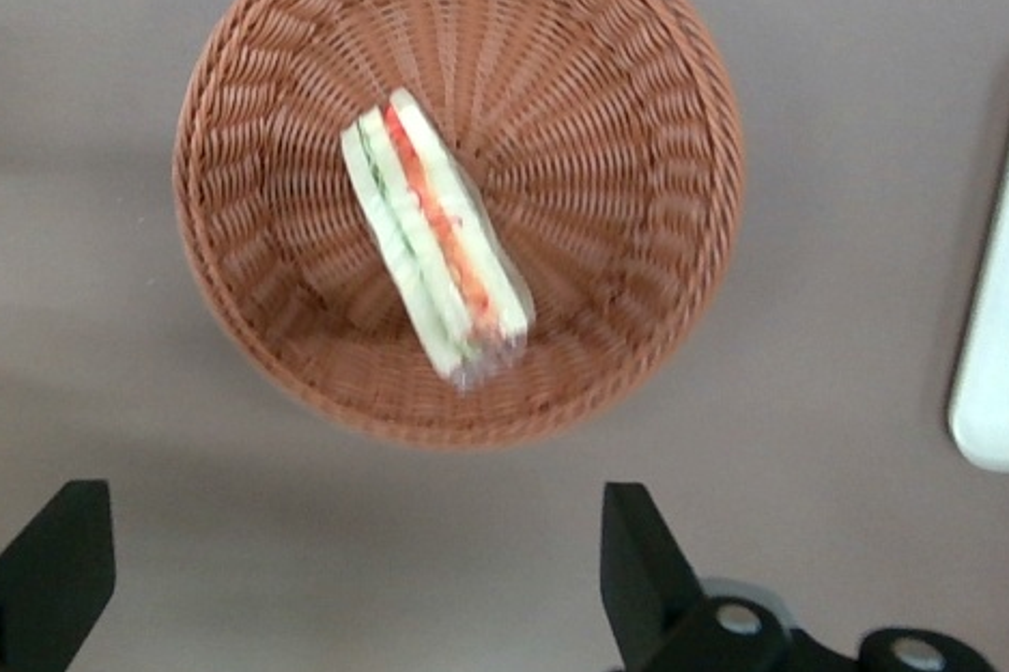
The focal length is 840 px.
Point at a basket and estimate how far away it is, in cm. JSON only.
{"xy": [564, 70], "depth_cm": 45.0}
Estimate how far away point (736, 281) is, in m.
0.499
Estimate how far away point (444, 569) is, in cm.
55.4
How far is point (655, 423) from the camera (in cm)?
52.4
